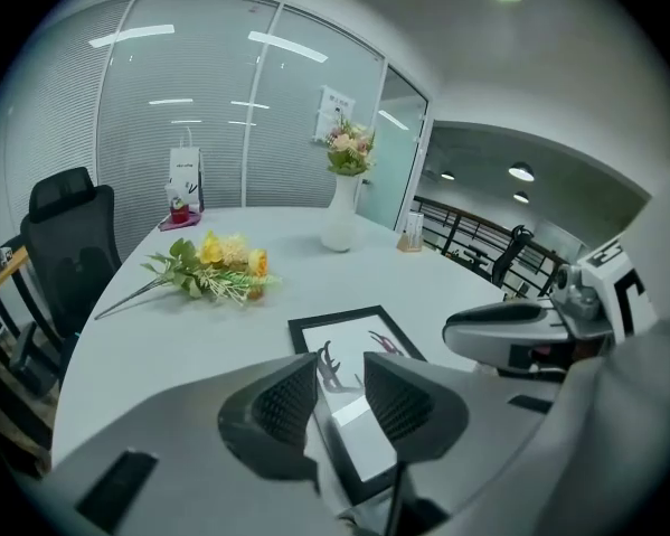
**The point at (443, 363) or the point at (383, 237): which one is nearer the camera?**
The point at (443, 363)

**what depth is the point at (381, 243) at
Measure in centimetres. No need to be exact. Write numbers in words.**
Sixty-one centimetres

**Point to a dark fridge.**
No dark fridge in this image

**white vase visible? True or false?**
True

